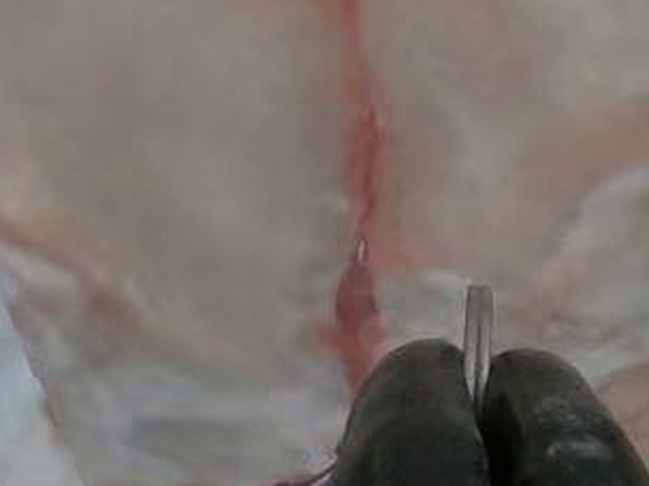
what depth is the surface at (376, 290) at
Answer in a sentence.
The distance from the camera to the surface at (376, 290) is 29.1 cm.
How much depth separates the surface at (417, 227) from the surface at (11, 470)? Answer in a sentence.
Measured from the camera, the surface at (11, 470) sits behind the surface at (417, 227) by 61.9 cm.
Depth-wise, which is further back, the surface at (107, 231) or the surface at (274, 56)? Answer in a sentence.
Ranking the surface at (107, 231) and the surface at (274, 56) by depth, the farther comes out as the surface at (107, 231).
